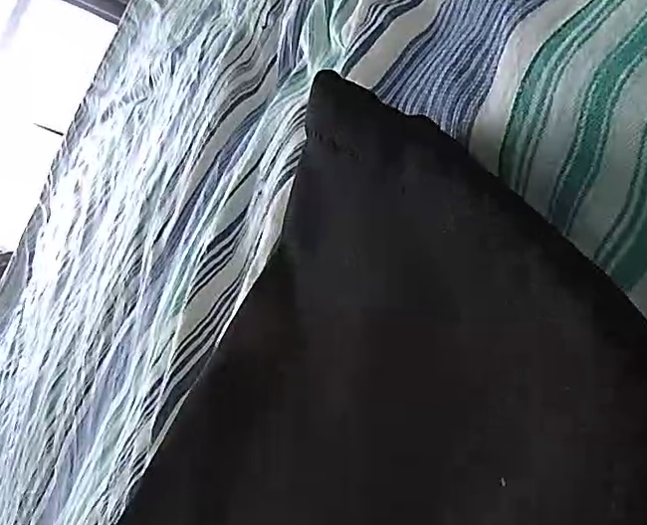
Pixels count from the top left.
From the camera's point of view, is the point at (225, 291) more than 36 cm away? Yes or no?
No.
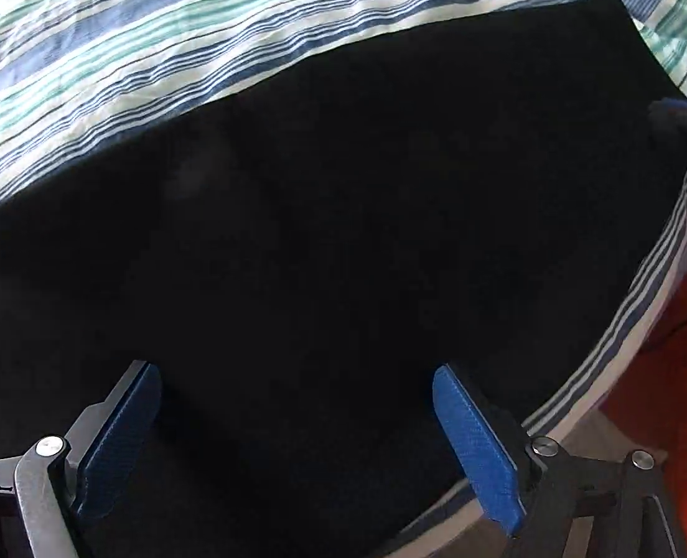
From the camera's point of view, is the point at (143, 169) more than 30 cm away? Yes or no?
No.
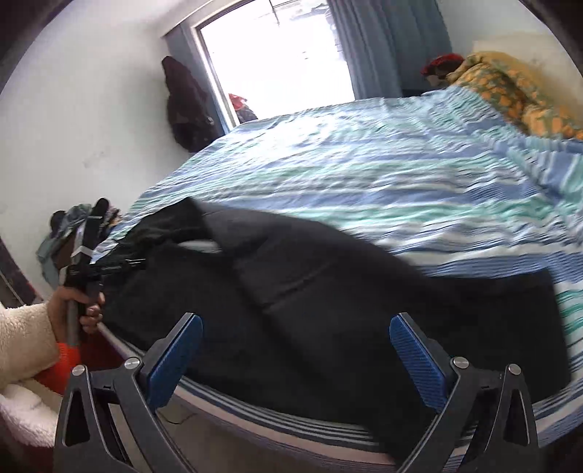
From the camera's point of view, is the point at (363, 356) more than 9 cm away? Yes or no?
Yes.
